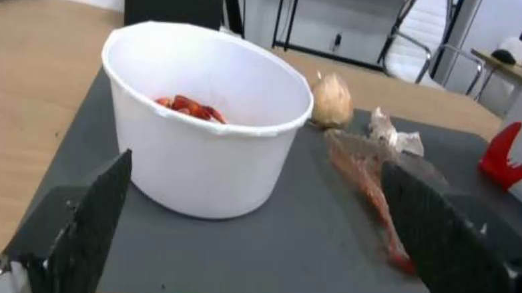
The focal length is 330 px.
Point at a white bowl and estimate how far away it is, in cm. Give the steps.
Pixel: (202, 168)
Edges: (108, 75), (284, 162)
Span in pixels = √((284 - 108)² + (162 - 75)²) = 196 px
Real span ≈ 18.1 cm
Depth = focal length × real span / span in pixels = 330 × 18.1 / 196 = 30.5 cm
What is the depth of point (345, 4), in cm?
306.9
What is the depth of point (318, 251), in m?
0.337
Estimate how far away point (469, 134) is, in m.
0.709
